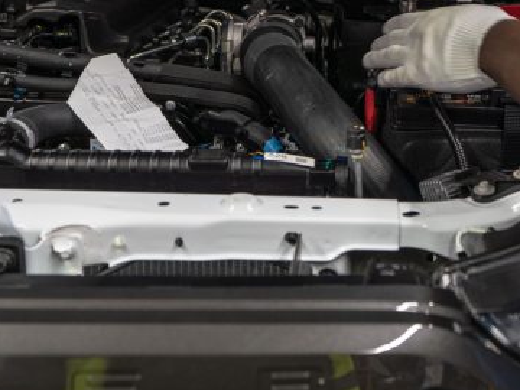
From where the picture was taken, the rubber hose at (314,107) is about 1.4 m away.
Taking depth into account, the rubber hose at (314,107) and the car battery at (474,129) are 0.2 m apart.
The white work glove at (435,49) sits 1.3 m from the camera.
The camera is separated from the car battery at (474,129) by 1.5 m.
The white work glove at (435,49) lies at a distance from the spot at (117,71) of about 0.5 m.
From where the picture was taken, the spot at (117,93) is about 1.5 m away.
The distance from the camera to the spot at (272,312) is 1.1 m.
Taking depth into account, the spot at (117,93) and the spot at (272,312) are 0.5 m apart.
